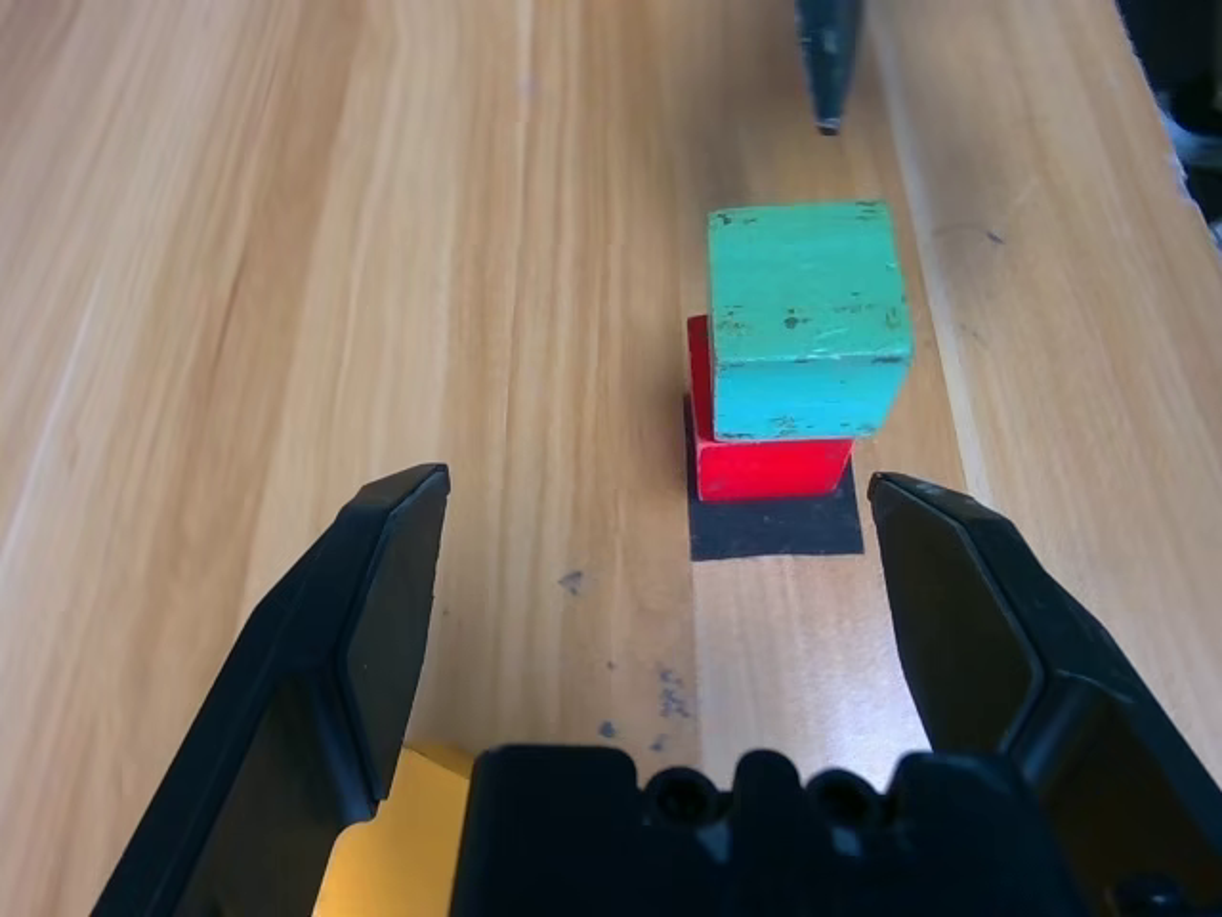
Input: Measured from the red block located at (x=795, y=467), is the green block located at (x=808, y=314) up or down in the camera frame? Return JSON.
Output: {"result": "up"}
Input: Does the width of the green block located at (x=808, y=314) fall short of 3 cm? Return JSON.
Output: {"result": false}
